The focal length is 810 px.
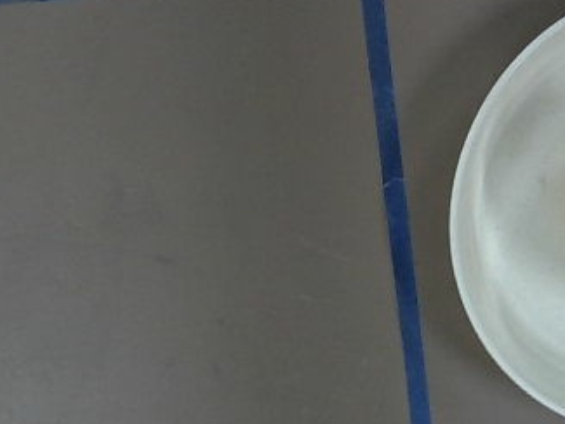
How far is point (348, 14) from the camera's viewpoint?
1.192 feet

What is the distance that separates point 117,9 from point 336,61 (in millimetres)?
98

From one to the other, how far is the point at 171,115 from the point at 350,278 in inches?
4.32

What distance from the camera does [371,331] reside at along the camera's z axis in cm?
37.5

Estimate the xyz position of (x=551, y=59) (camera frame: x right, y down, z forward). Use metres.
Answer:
(0.118, -0.066, 0.358)

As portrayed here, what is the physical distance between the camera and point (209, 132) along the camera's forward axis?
0.364 meters

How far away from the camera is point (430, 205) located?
14.65 inches

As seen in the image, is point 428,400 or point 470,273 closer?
point 470,273

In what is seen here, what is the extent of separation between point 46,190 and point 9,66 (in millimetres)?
55

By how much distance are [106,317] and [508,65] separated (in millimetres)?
215

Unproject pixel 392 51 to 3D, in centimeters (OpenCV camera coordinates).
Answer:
(4.9, -7.1, 36.5)

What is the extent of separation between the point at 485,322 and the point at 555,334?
1.70 inches

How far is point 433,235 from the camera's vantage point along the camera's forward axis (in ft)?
1.224

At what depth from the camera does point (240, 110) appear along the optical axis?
36.4 centimetres

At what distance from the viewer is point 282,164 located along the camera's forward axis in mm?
367

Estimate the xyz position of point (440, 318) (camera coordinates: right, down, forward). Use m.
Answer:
(0.074, 0.050, 0.376)

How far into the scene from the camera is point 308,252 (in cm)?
37.1

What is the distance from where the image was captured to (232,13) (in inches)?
14.20

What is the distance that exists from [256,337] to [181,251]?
5.3cm
